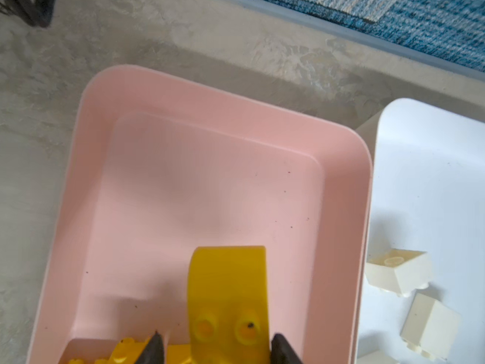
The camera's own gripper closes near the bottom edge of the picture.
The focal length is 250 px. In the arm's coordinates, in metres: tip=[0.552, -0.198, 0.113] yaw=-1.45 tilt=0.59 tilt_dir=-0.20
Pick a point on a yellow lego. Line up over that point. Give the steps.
Yellow lego: pixel (229, 345)
Going straight down, the gripper lands at: (215, 346)
Error right in the image ≈ 0.003 m
Error up in the image ≈ 0.004 m
Image right, in the arm's axes = (cos(yaw), sin(yaw)) = (cos(-1.45), sin(-1.45)) = (0.121, -0.993)
Image up, in the arm's axes = (-sin(yaw), cos(yaw)) = (0.993, 0.121)
Move = error right × image right + error up × image up = 0.003 × (0.121, -0.993) + 0.004 × (0.993, 0.121) = (0.004, -0.002) m
Goal = tip + move = (0.552, -0.198) + (0.004, -0.002) = (0.556, -0.200) m
Length of the move = √(0.004² + (-0.002)²) = 0.004 m
Lined up before moving (within 0.02 m)? 0.004 < 0.02, so yes
